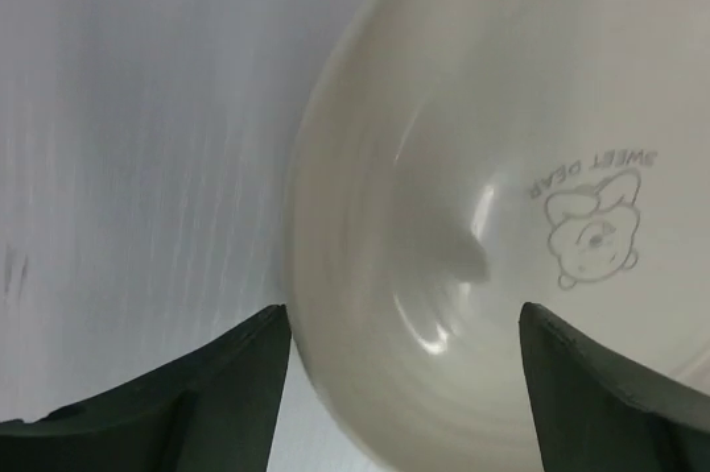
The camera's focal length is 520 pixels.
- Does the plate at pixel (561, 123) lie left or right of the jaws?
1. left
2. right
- 2
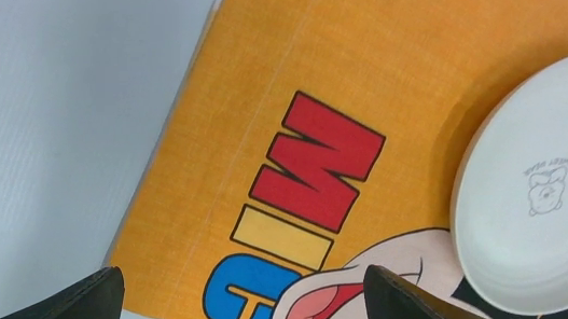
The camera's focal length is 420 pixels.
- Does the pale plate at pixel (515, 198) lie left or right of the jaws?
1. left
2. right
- 2
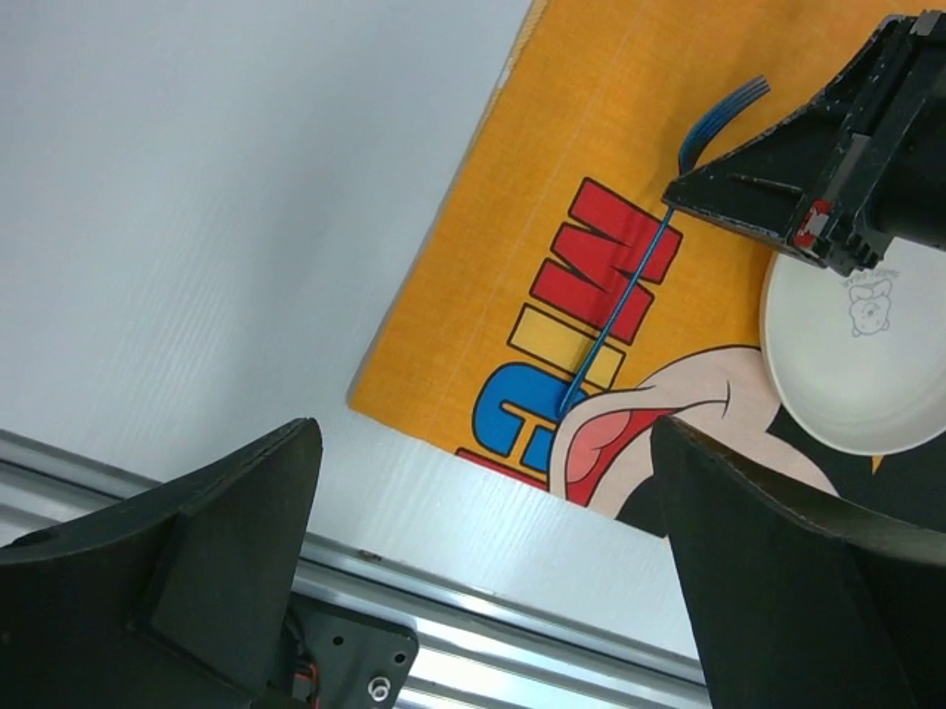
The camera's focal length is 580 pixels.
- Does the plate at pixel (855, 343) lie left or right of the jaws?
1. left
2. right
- 2
